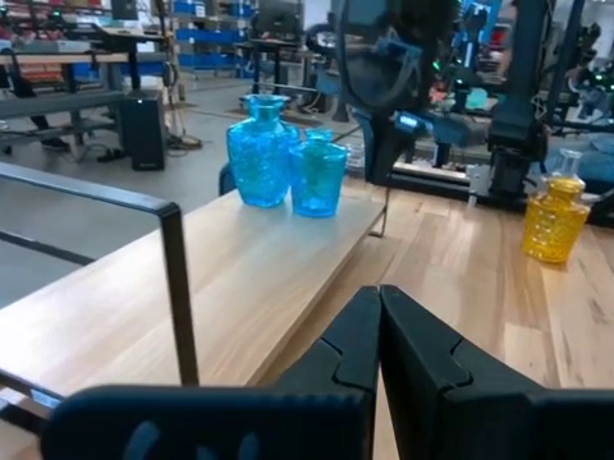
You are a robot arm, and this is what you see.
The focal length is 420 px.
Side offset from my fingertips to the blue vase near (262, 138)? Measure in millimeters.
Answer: Left by 107 mm.
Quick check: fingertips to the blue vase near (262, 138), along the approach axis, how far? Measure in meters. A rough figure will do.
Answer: Roughly 0.40 m.
